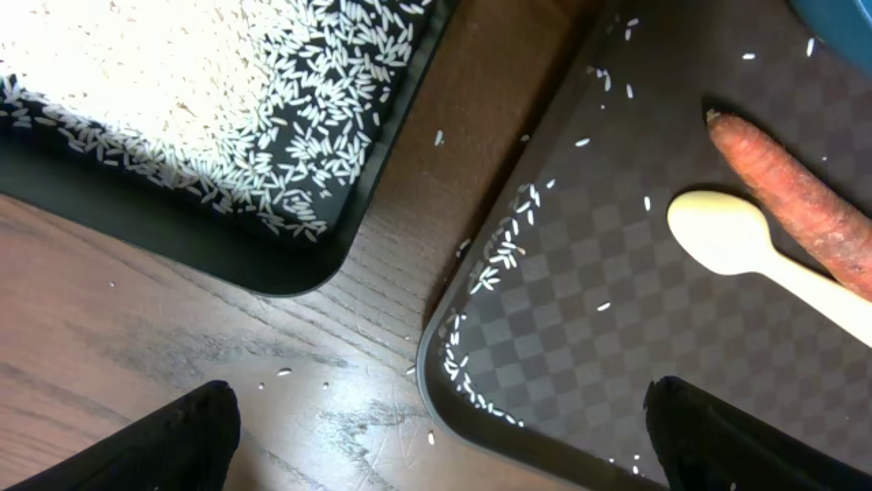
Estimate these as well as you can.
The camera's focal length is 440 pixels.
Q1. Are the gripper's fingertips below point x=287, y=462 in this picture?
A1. No.

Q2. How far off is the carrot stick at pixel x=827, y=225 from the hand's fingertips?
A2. 19.2 centimeters.

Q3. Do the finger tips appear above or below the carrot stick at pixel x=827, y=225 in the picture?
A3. Below.

